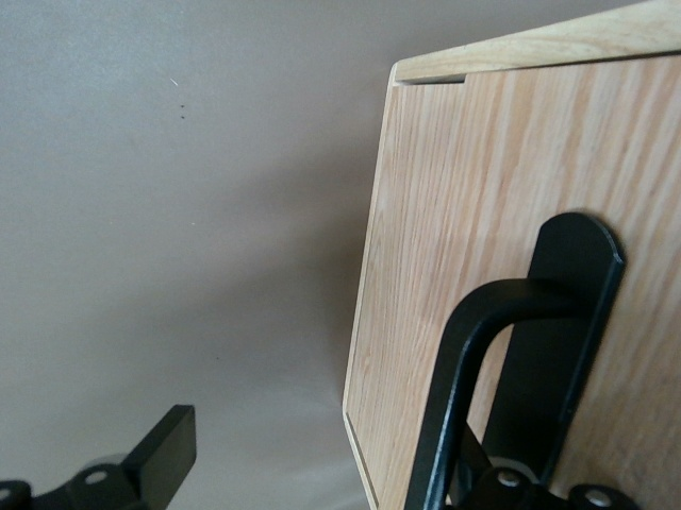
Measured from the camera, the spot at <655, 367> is 10.4 cm away.
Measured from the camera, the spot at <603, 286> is 11.5 cm away.
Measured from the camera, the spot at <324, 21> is 29.5 cm away.
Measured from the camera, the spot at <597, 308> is 11.7 cm away.
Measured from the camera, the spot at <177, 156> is 30.4 cm away.
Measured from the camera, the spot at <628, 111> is 11.4 cm away.
